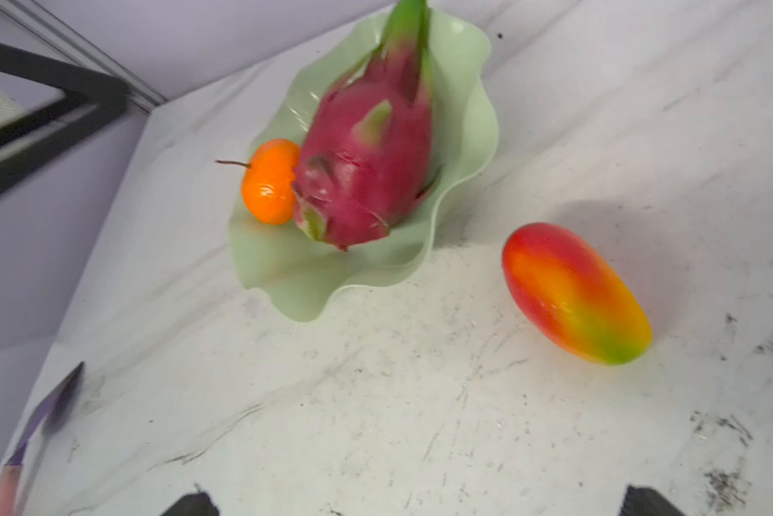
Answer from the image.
Would a person facing the camera need to reach to their right to get the orange seen at (267, 191)?

yes

If the orange seen at (267, 191) were removed, would the number of items to the right of the gripper, from the camera's view, go down?

no

